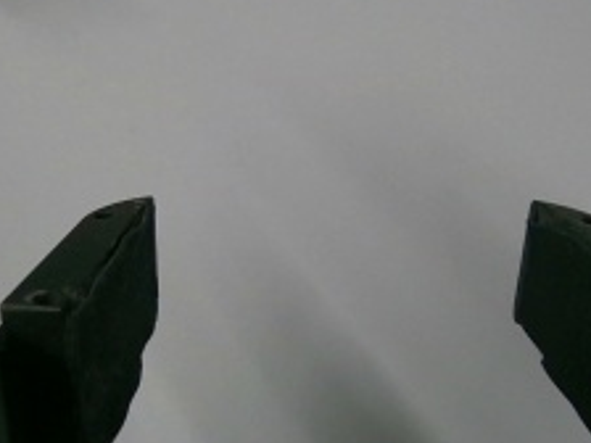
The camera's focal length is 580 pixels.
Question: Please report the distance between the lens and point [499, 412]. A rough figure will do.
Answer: Around 14 cm

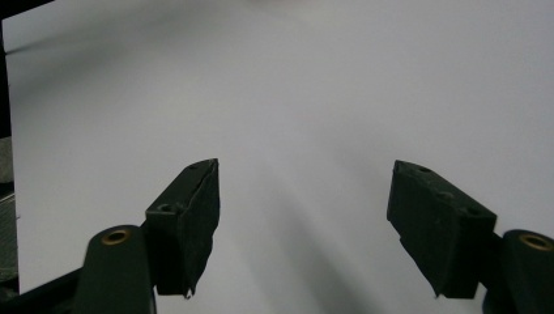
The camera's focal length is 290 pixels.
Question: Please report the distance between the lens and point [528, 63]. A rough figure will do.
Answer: Around 20 cm

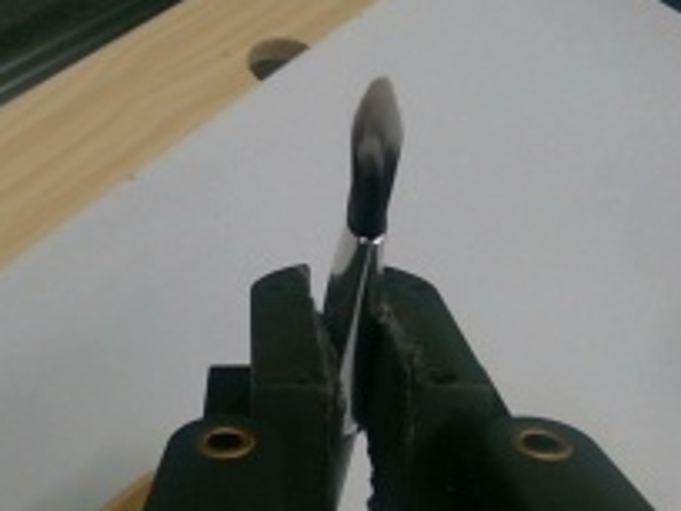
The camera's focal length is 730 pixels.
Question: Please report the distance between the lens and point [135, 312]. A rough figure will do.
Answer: Around 32 cm

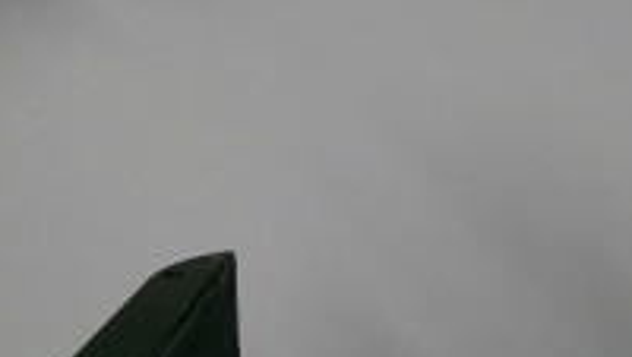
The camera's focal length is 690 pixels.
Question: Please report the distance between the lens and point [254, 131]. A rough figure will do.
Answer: Around 21 cm

